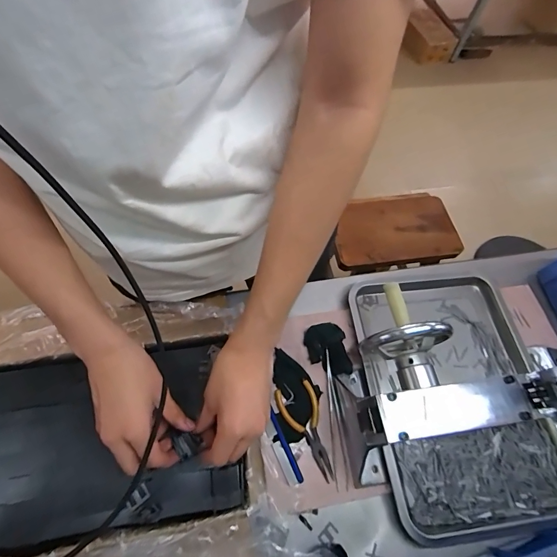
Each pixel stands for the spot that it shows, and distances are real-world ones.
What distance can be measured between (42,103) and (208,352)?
36.6 centimetres

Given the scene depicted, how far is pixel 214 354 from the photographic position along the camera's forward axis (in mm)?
497

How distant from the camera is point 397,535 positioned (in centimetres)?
48.5

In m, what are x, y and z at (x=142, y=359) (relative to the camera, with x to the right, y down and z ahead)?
(-0.149, 0.086, 0.391)

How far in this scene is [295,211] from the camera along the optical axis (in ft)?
1.073

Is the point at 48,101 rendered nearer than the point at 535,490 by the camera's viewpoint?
Yes

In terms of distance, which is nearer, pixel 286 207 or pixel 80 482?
pixel 286 207

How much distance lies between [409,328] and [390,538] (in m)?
0.268

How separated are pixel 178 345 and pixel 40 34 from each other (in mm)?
394

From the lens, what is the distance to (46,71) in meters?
0.179

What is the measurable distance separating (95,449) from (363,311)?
41.9 cm

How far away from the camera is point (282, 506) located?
0.463 m

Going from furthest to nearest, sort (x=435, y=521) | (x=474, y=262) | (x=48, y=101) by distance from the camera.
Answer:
(x=474, y=262), (x=435, y=521), (x=48, y=101)

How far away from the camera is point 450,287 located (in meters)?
0.628

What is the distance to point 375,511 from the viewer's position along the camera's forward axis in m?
0.496

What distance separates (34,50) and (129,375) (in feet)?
0.983

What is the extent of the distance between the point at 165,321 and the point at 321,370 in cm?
24.1

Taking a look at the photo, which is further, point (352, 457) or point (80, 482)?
point (352, 457)

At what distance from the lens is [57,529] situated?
15.60 inches

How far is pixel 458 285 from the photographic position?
2.061 feet

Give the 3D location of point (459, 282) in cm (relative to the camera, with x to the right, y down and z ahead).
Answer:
(30.6, 0.4, 63.0)

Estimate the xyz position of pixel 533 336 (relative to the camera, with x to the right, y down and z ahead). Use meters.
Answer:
(0.409, 0.091, 0.611)

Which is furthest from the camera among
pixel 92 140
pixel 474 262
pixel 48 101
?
pixel 474 262
